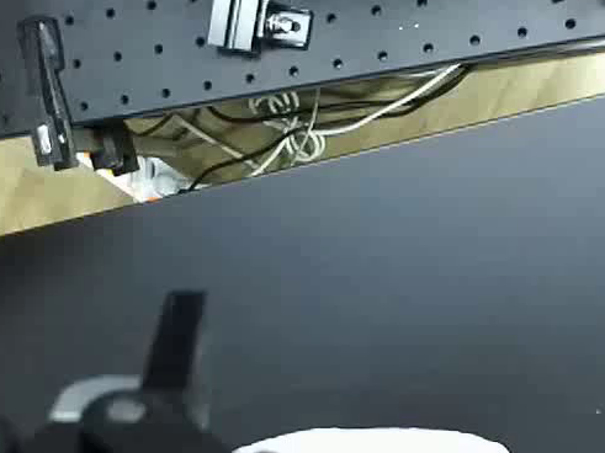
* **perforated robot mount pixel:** (356, 4)
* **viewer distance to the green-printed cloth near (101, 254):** not in frame
